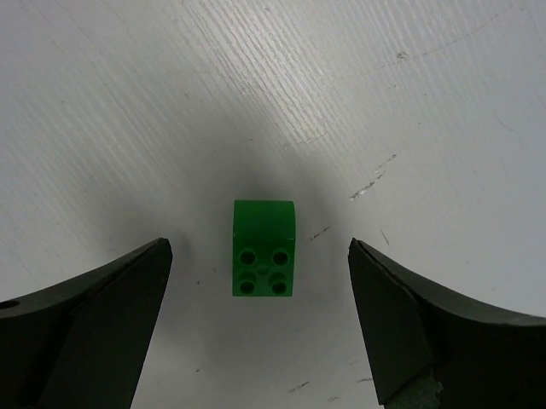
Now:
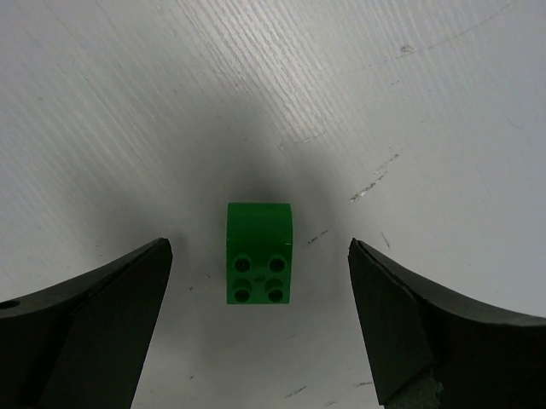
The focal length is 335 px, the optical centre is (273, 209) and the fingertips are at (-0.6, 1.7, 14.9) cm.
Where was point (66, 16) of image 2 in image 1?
[88, 27]
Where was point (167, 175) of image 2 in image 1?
[178, 174]
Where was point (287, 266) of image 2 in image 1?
[289, 259]
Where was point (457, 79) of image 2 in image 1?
[451, 84]
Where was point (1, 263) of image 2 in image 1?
[20, 257]
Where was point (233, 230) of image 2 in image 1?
[239, 225]
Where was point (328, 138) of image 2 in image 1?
[328, 139]
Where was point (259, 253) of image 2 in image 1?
[264, 247]
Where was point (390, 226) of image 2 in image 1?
[389, 223]
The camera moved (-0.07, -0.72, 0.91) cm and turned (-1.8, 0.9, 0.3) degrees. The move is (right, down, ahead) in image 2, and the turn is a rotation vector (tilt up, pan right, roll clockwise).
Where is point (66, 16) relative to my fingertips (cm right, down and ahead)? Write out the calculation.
In image 1: (88, 27)
Lens distortion: small, but the shift is too small to rely on once the turn is undone
Depth ≈ 14.1 cm
Right of the camera = (x − centre x) × depth ÷ focal length = (66 − 273) × 14.1 ÷ 335 = -8.7 cm
Down from the camera = (y − centre y) × depth ÷ focal length = (16 − 209) × 14.1 ÷ 335 = -8.1 cm
Offset = (right, down, depth) − fingertips = (-8.7, -8.1, 14.1) − (-0.6, 1.7, 14.9) = (-8.1, -9.8, -0.8) cm
Between the fingers? no
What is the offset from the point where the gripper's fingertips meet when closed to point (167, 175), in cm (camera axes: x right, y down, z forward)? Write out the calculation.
In image 1: (178, 174)
Lens distortion: small, but the shift is too small to rely on once the turn is undone
Depth ≈ 16.4 cm
Right of the camera = (x − centre x) × depth ÷ focal length = (167 − 273) × 16.4 ÷ 335 = -5.2 cm
Down from the camera = (y − centre y) × depth ÷ focal length = (175 − 209) × 16.4 ÷ 335 = -1.7 cm
Offset = (right, down, depth) − fingertips = (-5.2, -1.7, 16.4) − (-0.6, 1.7, 14.9) = (-4.6, -3.4, 1.5) cm
Between the fingers? no
